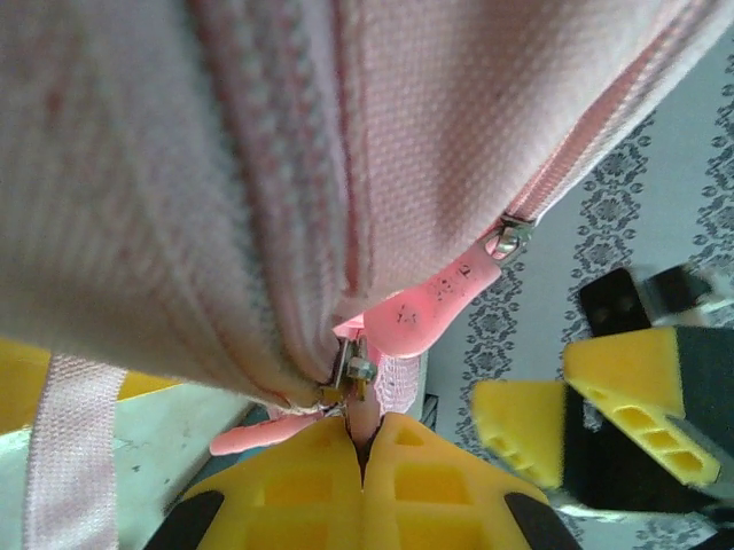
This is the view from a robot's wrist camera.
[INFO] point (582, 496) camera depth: 22.5 cm
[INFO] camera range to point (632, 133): 57.6 cm
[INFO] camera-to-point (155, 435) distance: 18.7 cm
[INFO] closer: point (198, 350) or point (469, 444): point (198, 350)
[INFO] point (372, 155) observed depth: 6.4 cm
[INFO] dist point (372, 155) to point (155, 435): 17.2 cm
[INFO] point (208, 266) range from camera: 6.2 cm
